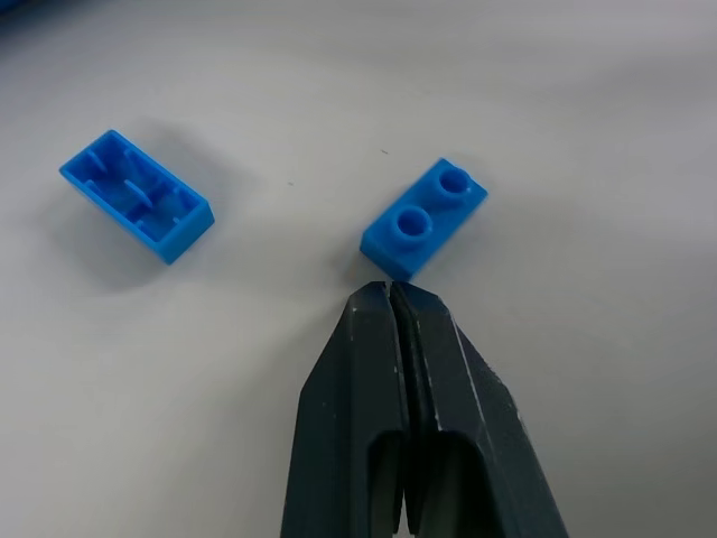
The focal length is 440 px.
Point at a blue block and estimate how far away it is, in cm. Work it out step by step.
Pixel: (113, 173)
Edge pixels: (85, 148), (196, 239)
Size in the image = √((196 − 85)² + (239 − 148)²) = 144 px
Actual size ≈ 3.3 cm
Depth = focal length × actual size / size in the image = 440 × 3.3 / 144 = 10.1 cm
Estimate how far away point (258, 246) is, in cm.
11.1
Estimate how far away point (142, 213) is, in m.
0.11
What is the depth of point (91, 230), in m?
0.11
